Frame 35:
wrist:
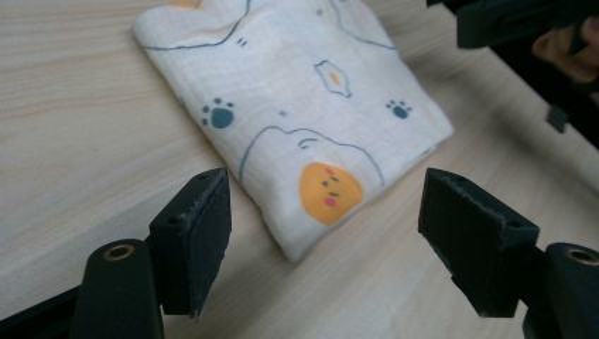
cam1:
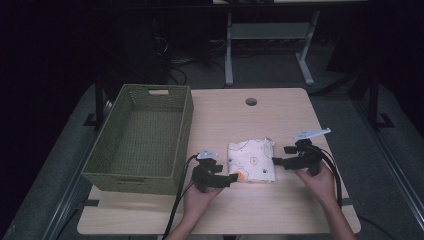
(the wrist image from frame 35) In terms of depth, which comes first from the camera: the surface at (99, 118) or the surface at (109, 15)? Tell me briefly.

The surface at (99, 118) is nearer.

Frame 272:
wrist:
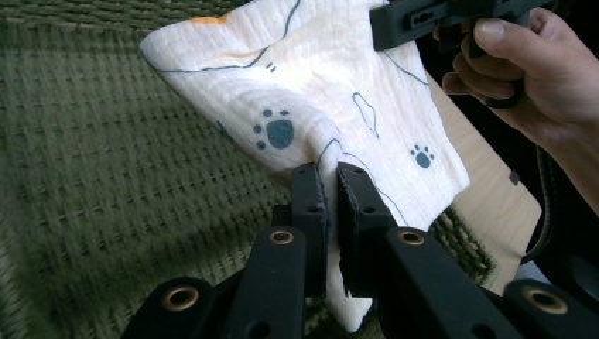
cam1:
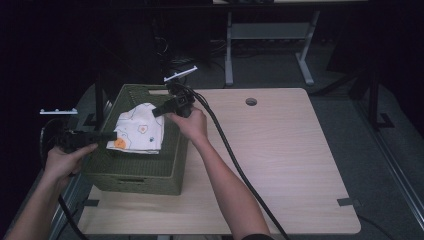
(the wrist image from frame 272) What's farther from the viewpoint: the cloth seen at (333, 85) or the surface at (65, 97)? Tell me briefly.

The surface at (65, 97) is farther.

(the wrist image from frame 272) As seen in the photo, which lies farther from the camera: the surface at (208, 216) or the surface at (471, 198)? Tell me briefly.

The surface at (471, 198) lies farther out.

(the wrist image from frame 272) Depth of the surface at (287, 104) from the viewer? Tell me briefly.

It's roughly 4.7 inches from the lens.

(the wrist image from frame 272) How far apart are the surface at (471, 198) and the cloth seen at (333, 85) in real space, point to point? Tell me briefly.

~17.7 inches

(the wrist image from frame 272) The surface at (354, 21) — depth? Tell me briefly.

The camera is 6.7 inches from the surface at (354, 21).

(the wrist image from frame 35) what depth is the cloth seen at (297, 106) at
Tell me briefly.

Its depth is about 6.5 inches.

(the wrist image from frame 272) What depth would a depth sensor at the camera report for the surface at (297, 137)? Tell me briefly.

I'd say 4.5 inches.

